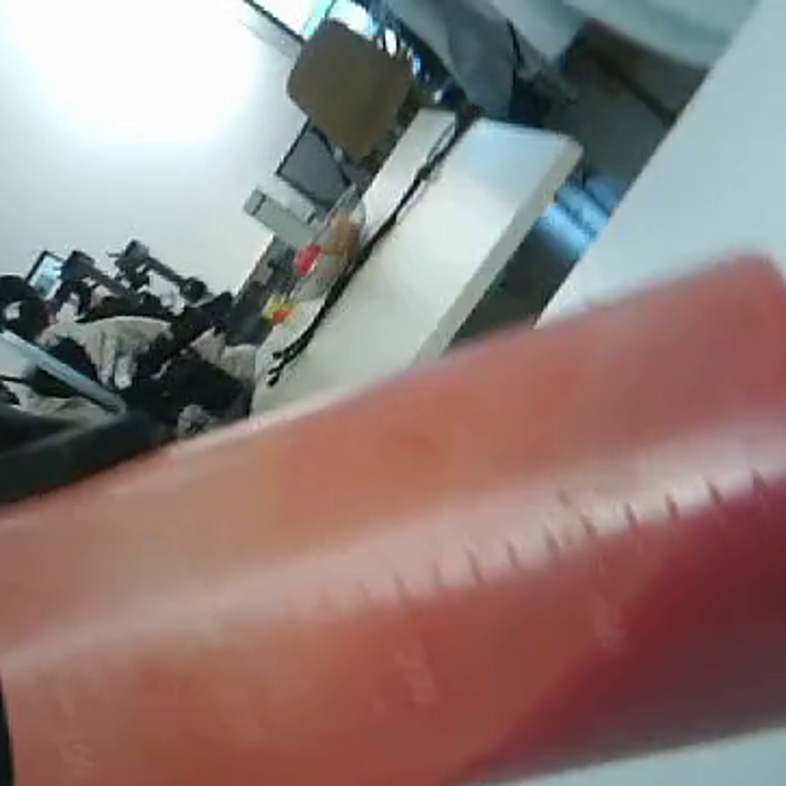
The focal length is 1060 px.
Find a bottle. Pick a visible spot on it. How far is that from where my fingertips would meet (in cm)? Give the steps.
Where the fingertips would meet: at (433, 776), depth ≈ 12.0 cm
Bottle: at (652, 520), depth ≈ 13.5 cm
Forward = object depth - fingertip depth = 13.5 - 12.0 = 1.5 cm
Right of the fingertips ≈ 2.8 cm
Down from the fingertips ≈ -2.8 cm
Total distance = √(forward² + right² + down²) = √(1.5² + 2.8² + (-2.8)²) = 4.2 cm
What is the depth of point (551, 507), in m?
0.14
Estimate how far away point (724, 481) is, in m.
0.13
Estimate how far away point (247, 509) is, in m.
0.16
